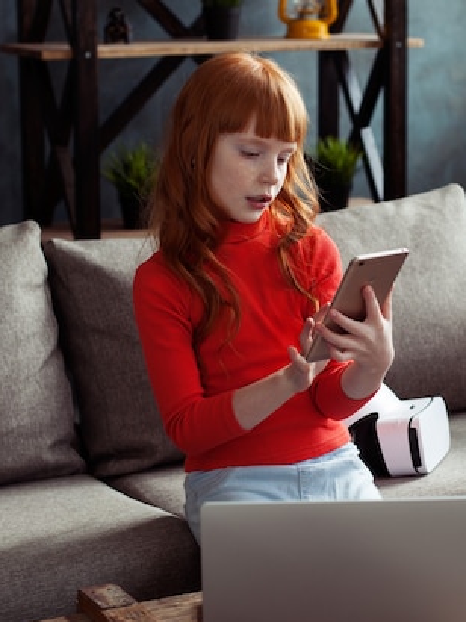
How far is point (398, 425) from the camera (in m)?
2.318
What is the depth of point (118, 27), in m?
3.322
